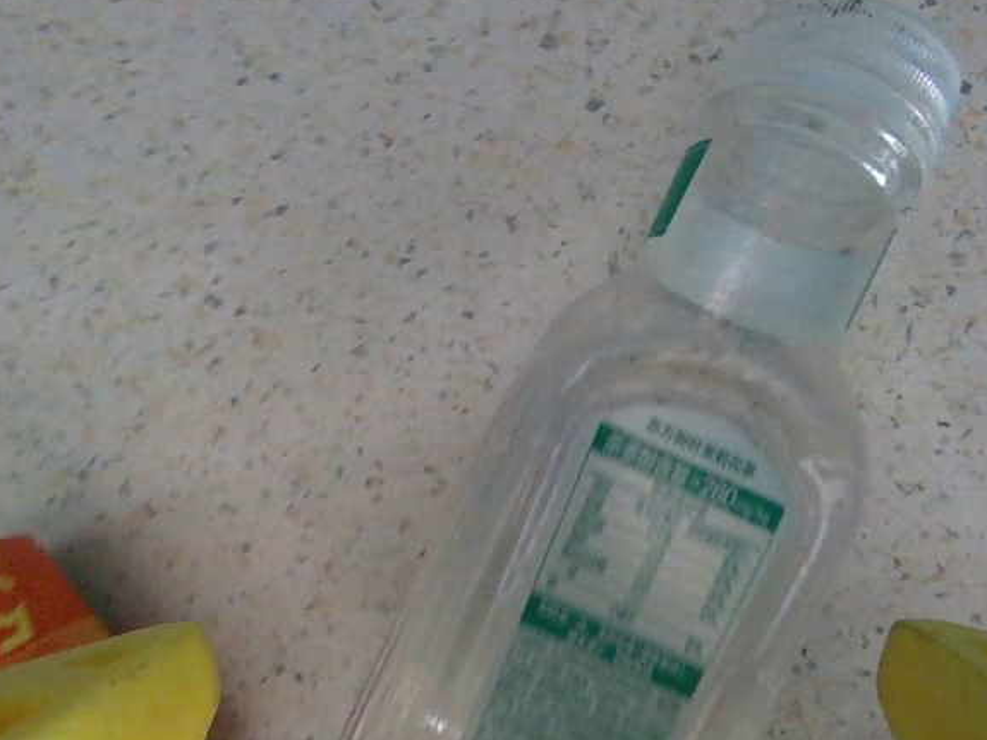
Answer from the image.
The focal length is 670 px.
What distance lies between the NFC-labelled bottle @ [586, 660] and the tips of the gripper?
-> 6 mm.
